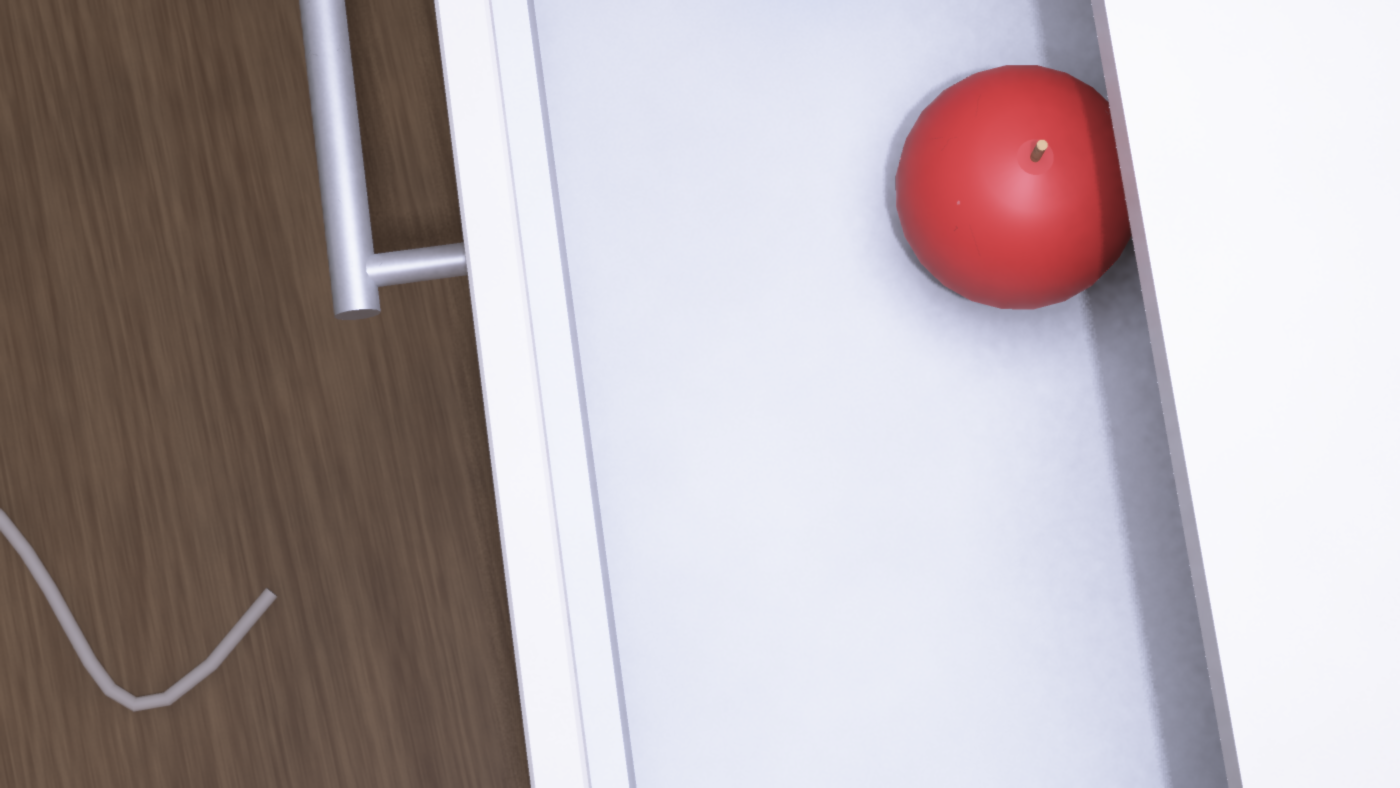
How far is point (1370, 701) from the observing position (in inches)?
17.82

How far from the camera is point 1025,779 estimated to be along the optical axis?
1.793ft

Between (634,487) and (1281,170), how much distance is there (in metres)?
0.180

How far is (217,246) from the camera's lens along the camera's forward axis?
896 mm

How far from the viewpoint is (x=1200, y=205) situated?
1.542ft

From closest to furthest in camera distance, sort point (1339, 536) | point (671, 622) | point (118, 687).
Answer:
point (1339, 536)
point (671, 622)
point (118, 687)

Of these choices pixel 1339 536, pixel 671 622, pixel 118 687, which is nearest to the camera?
pixel 1339 536

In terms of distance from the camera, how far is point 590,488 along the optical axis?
1.613ft

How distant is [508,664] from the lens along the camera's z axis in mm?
868

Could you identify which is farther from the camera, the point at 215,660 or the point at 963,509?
the point at 215,660

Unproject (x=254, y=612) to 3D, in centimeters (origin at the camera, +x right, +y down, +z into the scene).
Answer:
(-17.5, 8.6, 86.5)

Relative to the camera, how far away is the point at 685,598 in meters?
0.554

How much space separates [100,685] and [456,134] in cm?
44.9

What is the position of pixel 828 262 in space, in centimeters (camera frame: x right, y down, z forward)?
(3.3, -3.4, 56.8)

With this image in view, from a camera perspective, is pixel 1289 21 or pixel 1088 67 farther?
pixel 1088 67

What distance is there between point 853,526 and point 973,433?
3.9cm

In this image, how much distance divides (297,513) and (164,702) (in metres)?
0.089

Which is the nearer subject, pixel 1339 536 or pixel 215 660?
pixel 1339 536

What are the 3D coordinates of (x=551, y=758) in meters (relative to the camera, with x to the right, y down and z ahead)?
(-0.031, 0.077, 0.464)

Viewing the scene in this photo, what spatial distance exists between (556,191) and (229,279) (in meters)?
0.379

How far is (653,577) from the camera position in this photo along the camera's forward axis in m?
0.554

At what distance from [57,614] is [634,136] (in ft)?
1.328

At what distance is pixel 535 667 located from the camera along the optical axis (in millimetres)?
467
